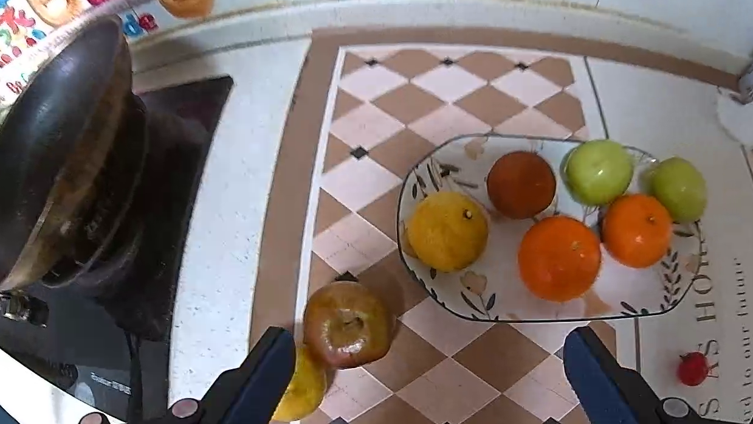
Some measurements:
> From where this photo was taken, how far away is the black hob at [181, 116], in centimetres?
approx. 36.9 centimetres
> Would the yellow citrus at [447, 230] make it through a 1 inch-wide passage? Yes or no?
no
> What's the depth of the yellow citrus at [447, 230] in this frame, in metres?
approx. 0.252 metres
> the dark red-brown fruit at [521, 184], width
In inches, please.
approx. 2.1 inches
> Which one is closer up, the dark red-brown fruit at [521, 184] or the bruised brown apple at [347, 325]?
the bruised brown apple
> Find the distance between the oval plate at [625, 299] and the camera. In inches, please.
approx. 11.0 inches
